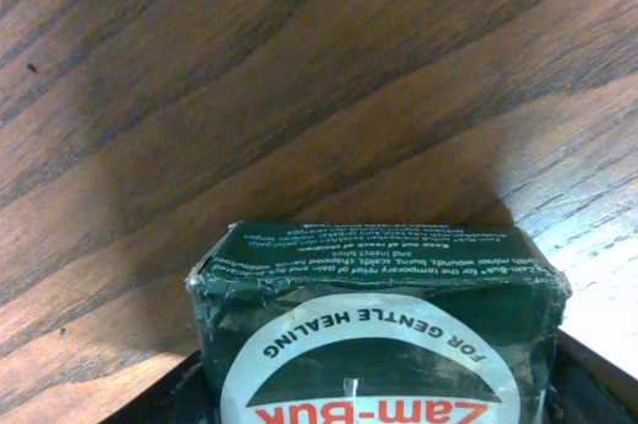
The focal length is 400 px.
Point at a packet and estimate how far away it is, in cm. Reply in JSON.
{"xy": [378, 326], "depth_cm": 6.7}
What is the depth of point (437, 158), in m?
0.08
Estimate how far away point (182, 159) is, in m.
0.09
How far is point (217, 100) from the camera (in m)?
0.08
